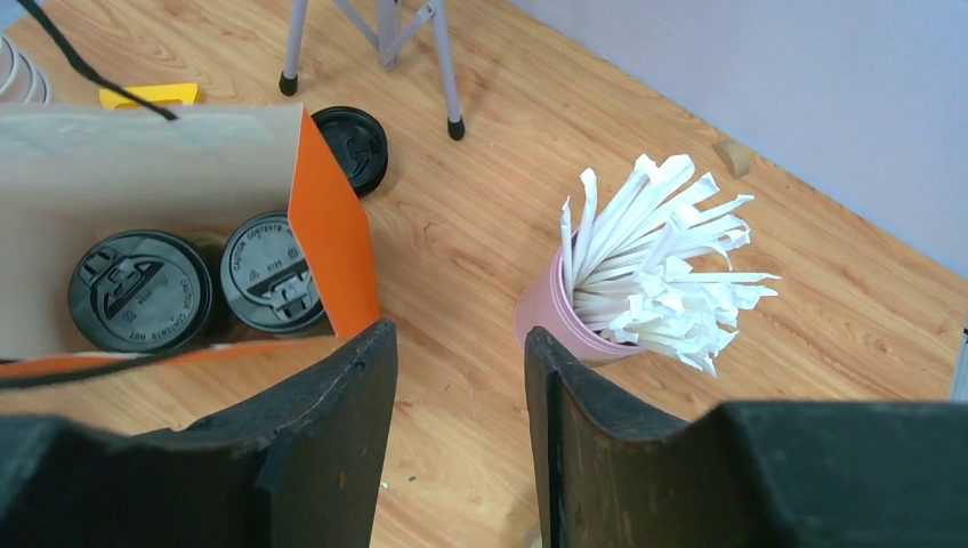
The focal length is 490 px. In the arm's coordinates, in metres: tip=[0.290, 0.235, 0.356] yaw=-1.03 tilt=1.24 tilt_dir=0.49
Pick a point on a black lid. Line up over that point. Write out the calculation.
Black lid: at (139, 288)
Spot straight below the gripper: (424, 417)
Gap right in the image ≈ -0.203 m
Gap up in the image ≈ 0.073 m
Image right, in the arm's axes = (cos(yaw), sin(yaw)) = (cos(-1.03), sin(-1.03)) = (0.515, -0.857)
Image up, in the arm's axes = (-sin(yaw), cos(yaw)) = (0.857, 0.515)
Move = gap right × image right + gap up × image up = -0.203 × (0.515, -0.857) + 0.073 × (0.857, 0.515) = (-0.042, 0.212) m
Target = tip + move = (0.290, 0.235) + (-0.042, 0.212) = (0.248, 0.447) m
Length of the move = √((-0.042)² + 0.212²) = 0.216 m
Lined up before the move (within 0.02 m)? 0.216 ≥ 0.02, so no
